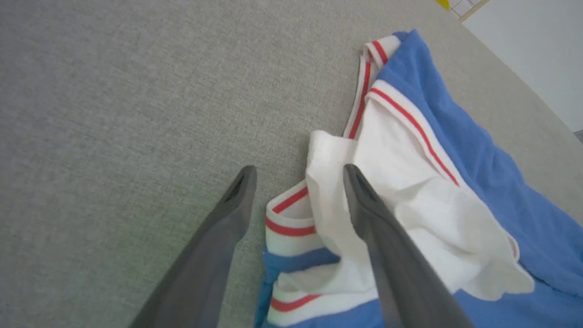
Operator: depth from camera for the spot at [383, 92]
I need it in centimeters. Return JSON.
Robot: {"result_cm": 16.7}
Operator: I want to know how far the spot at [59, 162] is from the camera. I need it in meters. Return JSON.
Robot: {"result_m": 0.098}
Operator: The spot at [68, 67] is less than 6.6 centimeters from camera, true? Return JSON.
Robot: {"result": false}
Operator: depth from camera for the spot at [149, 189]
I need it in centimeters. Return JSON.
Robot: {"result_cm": 10.8}
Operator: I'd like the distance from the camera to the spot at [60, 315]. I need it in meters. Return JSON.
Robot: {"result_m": 0.091}
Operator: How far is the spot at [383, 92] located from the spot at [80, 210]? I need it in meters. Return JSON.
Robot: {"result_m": 0.193}
